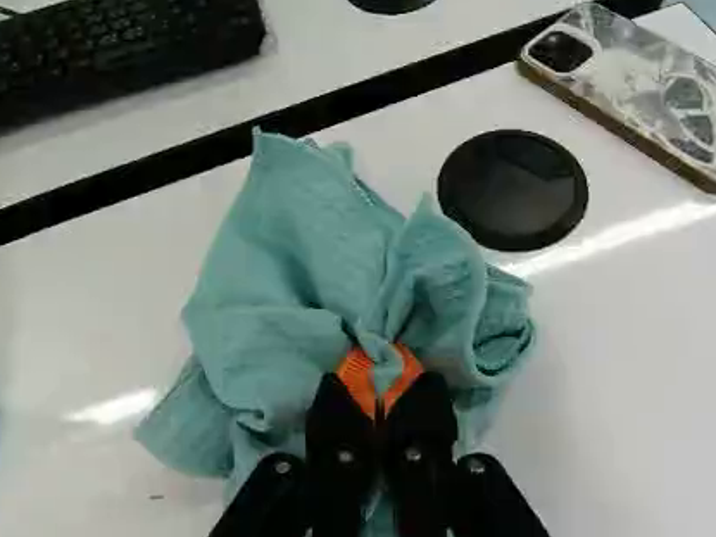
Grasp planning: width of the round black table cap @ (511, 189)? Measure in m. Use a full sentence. Width-wise, the round black table cap @ (511, 189) comes in at 0.089 meters.
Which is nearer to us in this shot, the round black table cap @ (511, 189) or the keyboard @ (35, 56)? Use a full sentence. Between the round black table cap @ (511, 189) and the keyboard @ (35, 56), the lens is nearest to the round black table cap.
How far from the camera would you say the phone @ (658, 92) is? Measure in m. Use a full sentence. In camera coordinates, the phone @ (658, 92) has a depth of 0.260 meters.
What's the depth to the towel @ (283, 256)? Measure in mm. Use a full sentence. The towel @ (283, 256) has a depth from the camera of 165 millimeters.
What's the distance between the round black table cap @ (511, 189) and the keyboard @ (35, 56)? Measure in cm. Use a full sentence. The keyboard @ (35, 56) lies at a distance from the round black table cap @ (511, 189) of about 35.7 centimeters.
